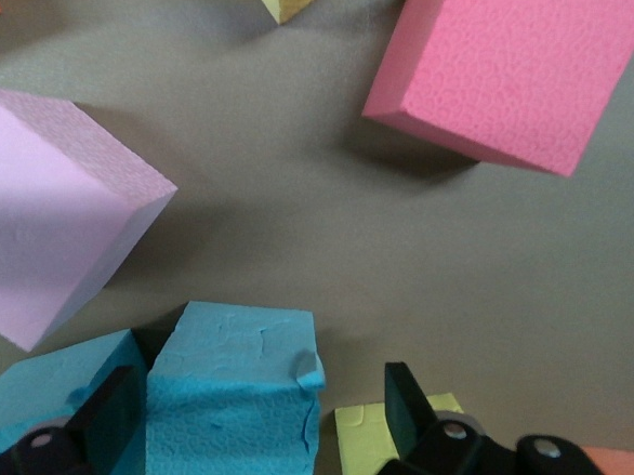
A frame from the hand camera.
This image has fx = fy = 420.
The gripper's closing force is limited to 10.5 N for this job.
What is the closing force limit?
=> 10.5 N
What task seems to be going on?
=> Picking up or sorting blocks
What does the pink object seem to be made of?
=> Foam
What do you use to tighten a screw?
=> A screwdriver
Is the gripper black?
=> Yes
